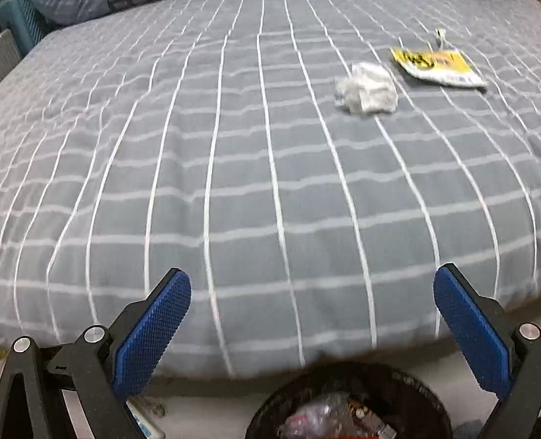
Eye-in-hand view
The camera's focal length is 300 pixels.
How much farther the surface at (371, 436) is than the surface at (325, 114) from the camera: 16.4cm.
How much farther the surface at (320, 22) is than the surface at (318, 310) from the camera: 23.5cm.
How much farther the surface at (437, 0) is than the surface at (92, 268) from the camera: 35.2cm.
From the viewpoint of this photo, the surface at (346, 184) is 20.3cm away.
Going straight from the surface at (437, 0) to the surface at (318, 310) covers 81.5cm.
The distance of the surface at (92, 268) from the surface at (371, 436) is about 52.2cm.
